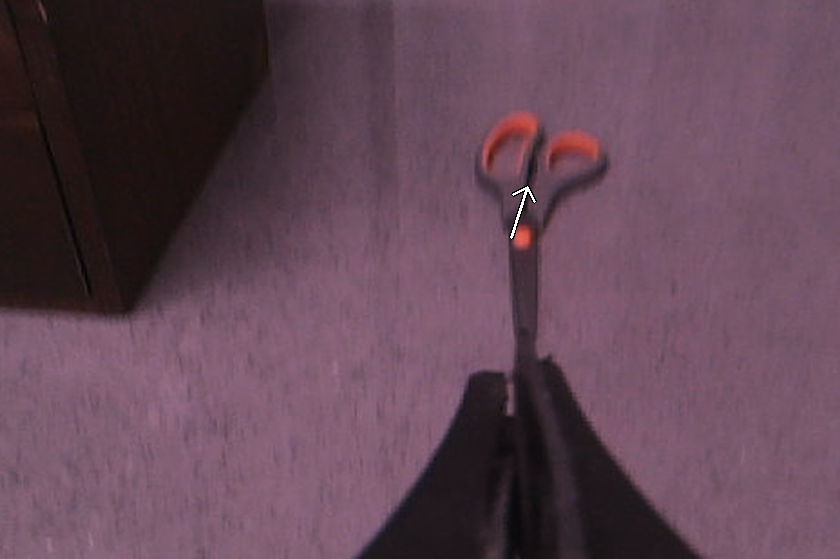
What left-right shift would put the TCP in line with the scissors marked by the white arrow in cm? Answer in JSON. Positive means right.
{"right_cm": 0.8}
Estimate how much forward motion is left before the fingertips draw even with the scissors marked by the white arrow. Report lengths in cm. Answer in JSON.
{"answer_cm": 38.3}
